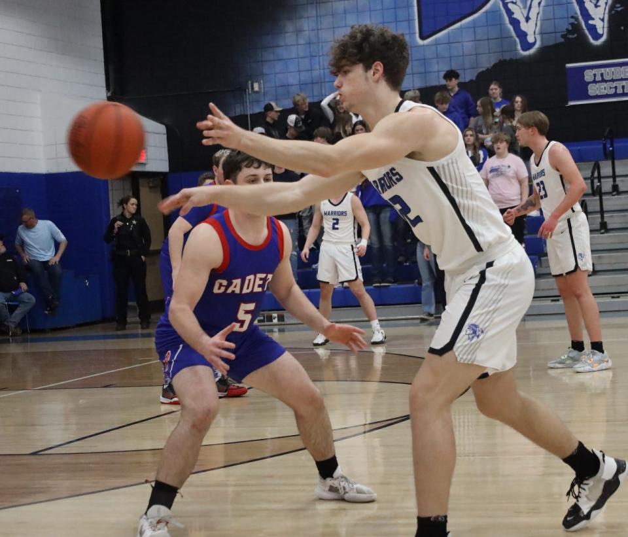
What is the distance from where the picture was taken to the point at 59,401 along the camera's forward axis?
697 centimetres

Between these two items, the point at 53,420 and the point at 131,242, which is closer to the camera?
the point at 53,420

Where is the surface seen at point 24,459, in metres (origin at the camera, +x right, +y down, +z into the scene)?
(-1.65, 1.09, 4.98)

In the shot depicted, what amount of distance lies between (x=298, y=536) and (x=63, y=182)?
11.6 m

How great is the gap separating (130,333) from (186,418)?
8.78 m

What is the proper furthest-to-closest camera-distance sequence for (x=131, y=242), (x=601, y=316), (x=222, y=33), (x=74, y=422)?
1. (x=222, y=33)
2. (x=131, y=242)
3. (x=601, y=316)
4. (x=74, y=422)

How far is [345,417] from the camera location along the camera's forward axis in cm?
555

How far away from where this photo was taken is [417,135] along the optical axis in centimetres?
281

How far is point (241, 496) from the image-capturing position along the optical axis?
12.9ft

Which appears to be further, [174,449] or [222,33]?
[222,33]

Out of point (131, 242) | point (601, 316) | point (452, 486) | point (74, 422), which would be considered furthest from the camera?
point (131, 242)

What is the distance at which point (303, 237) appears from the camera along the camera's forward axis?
500 inches

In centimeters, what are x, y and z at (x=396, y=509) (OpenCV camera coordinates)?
(34, 100, 361)

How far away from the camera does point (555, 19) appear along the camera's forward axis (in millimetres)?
14359

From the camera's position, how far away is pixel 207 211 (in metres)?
5.63

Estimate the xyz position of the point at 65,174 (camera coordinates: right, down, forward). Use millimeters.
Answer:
(-3995, -1516, 14023)

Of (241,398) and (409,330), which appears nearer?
(241,398)

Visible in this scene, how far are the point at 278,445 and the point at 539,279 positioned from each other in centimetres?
752

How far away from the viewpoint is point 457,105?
12930 millimetres

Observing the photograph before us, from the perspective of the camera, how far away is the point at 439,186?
2939 mm

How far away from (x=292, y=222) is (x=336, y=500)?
29.9ft

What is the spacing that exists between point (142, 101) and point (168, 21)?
1513 mm

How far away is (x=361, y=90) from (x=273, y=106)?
36.1 ft
